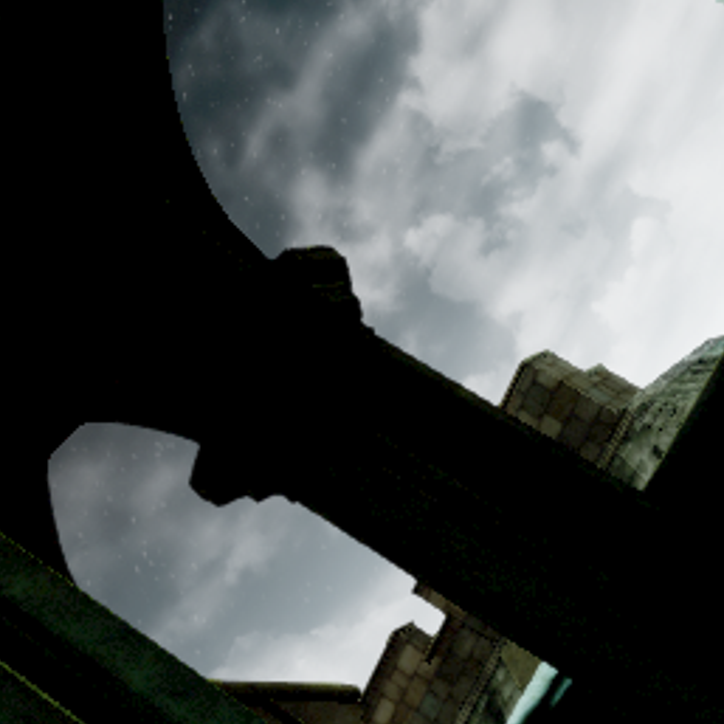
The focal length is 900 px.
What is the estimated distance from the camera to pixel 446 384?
4.28 m

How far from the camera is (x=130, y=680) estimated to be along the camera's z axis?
6.42 ft

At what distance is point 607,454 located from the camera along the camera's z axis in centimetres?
1420

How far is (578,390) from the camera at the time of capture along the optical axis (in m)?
14.5

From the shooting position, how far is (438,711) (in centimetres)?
1673
